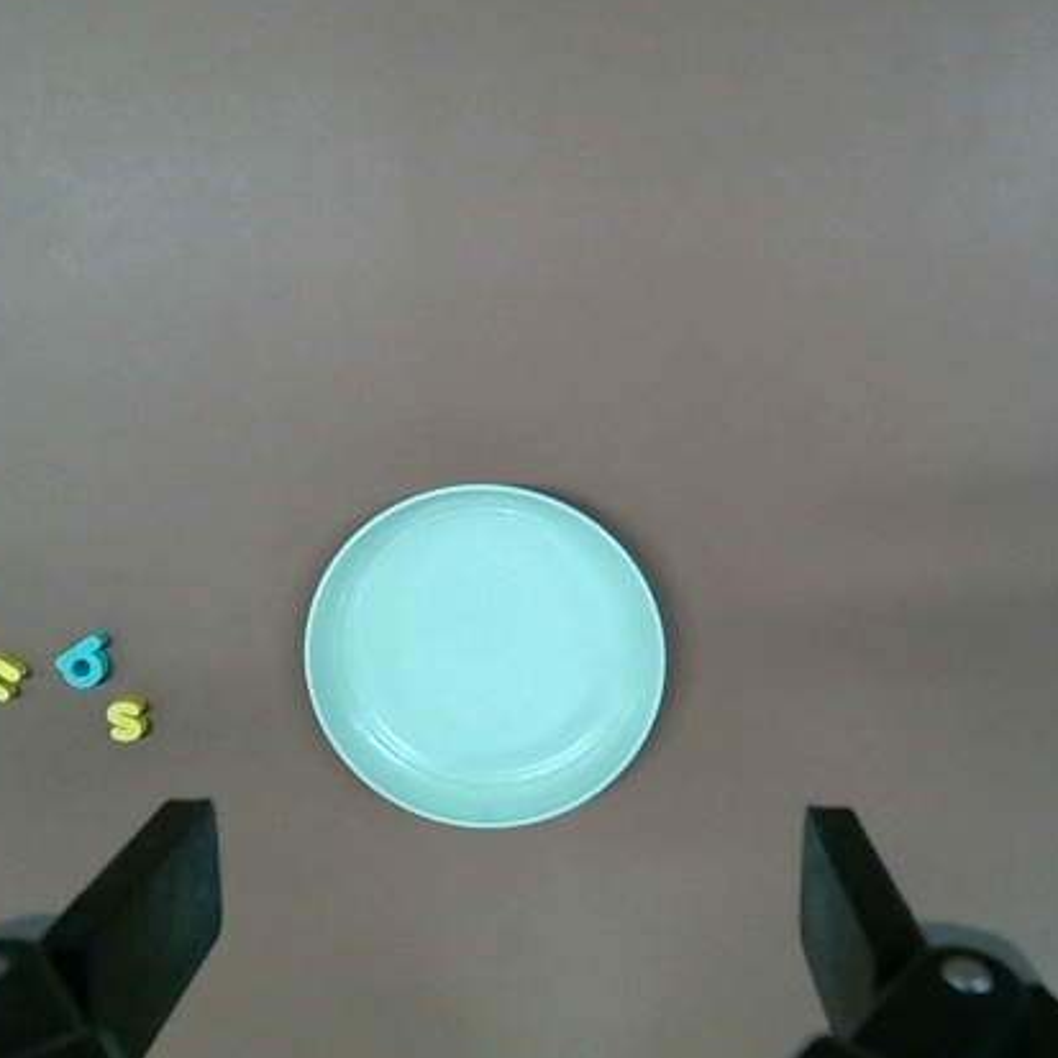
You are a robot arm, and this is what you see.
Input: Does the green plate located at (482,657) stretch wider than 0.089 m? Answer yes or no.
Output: yes
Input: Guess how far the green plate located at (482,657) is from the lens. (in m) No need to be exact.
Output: 0.57
